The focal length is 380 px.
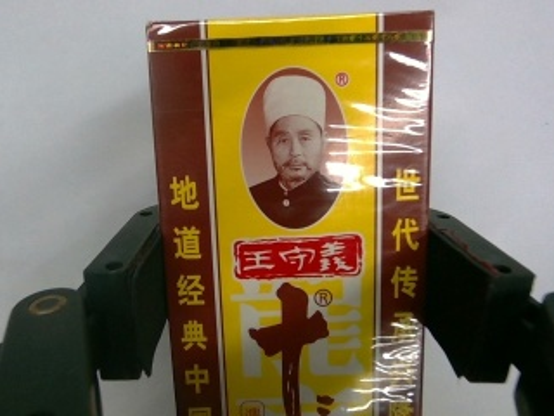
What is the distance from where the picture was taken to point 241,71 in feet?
0.23

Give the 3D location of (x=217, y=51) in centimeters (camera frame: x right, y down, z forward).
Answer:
(-1.1, -2.9, 7.0)

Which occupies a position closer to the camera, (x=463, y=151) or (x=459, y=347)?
(x=459, y=347)

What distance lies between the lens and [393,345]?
0.08 m

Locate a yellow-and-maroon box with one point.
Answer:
(289, 174)

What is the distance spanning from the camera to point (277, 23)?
0.228 feet

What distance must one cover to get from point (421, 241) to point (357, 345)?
0.085 feet

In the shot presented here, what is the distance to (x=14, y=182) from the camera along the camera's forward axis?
0.12 meters

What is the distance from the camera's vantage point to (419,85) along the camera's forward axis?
7.4cm

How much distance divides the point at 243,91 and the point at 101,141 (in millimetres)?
77

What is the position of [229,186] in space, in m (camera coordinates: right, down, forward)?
(-0.009, -0.004, 0.074)

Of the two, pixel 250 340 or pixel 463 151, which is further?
pixel 463 151

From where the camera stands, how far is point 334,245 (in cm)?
7.7

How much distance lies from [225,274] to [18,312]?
1.44 inches

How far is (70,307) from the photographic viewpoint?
6.0 cm

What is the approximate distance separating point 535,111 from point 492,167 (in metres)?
0.03

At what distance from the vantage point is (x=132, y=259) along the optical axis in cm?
6.6
